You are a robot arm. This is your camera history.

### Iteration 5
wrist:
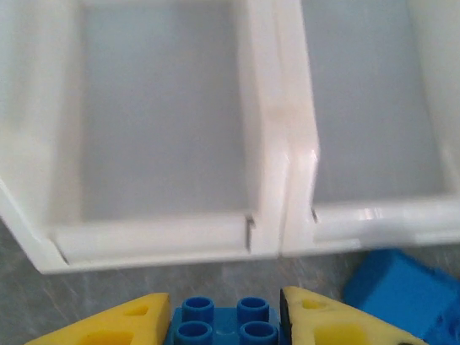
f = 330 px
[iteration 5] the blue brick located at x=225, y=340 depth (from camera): 8 centimetres

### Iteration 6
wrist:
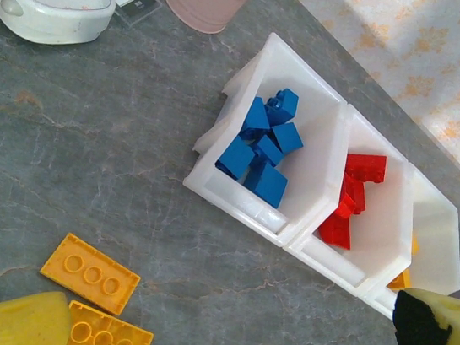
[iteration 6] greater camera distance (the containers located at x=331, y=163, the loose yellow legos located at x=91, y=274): The containers
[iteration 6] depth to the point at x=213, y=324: 29 centimetres
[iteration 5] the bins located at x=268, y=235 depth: 16 centimetres
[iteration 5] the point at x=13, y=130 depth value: 13 centimetres
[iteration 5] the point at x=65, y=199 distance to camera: 17 centimetres
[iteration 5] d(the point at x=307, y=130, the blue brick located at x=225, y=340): 8 centimetres
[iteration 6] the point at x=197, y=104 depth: 36 centimetres
